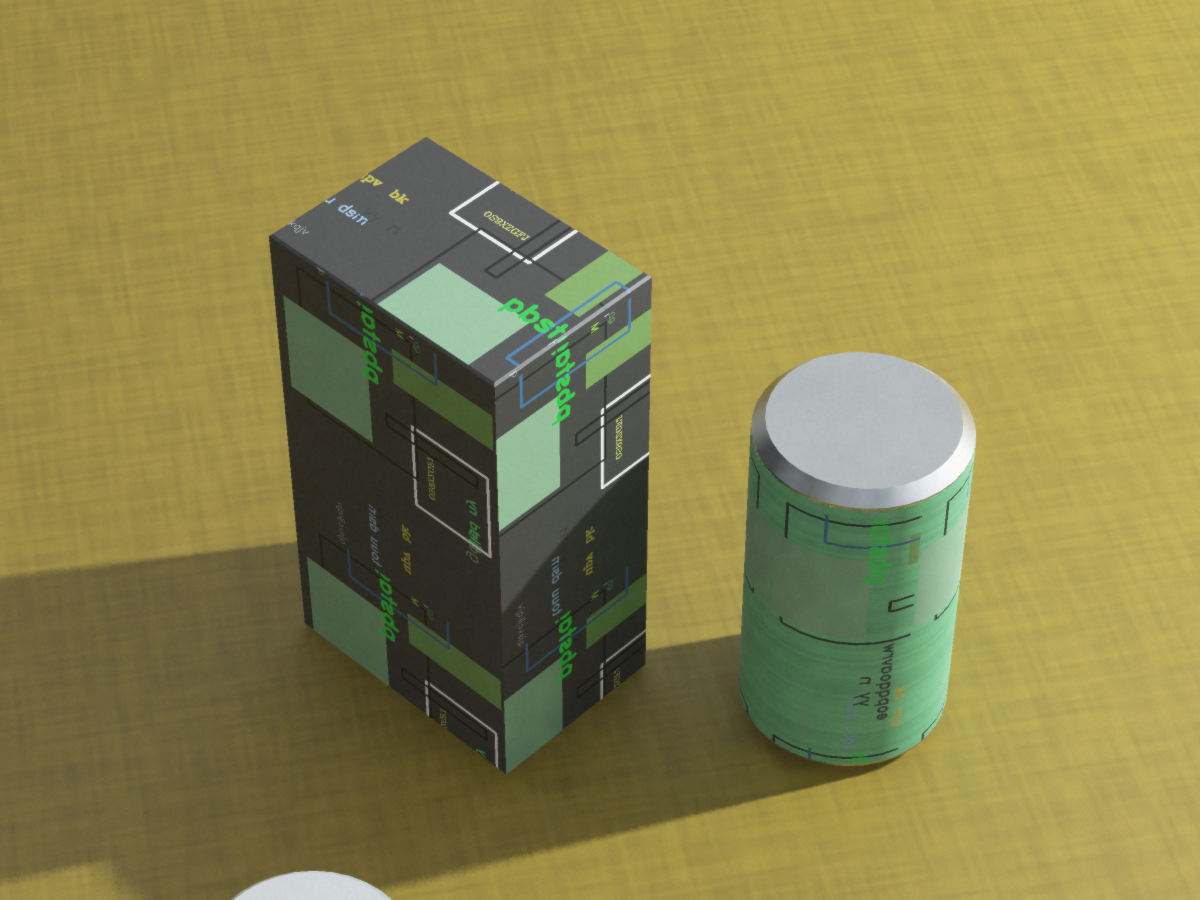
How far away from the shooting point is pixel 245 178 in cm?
120.9

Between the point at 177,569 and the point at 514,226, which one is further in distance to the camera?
the point at 177,569

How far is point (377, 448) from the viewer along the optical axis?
94.9 cm

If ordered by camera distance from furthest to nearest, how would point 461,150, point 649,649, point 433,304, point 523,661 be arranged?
point 461,150 > point 649,649 > point 523,661 > point 433,304

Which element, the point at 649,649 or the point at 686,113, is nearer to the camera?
the point at 649,649

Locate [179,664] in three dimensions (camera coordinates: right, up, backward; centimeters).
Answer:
(-13.6, -6.9, -103.3)

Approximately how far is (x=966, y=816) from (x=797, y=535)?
117mm

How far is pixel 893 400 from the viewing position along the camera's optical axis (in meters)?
0.944

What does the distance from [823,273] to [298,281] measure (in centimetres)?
29.4

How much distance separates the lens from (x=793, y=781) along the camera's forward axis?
3.276 ft

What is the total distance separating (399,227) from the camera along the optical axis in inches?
36.65

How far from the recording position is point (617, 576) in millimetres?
989

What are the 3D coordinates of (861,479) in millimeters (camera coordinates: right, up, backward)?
(75, -8, -921)

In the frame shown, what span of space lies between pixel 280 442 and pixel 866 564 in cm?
25.8

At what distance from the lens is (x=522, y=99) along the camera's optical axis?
4.079 ft

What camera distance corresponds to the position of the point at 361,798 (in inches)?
39.11

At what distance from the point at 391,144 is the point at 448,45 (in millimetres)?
65
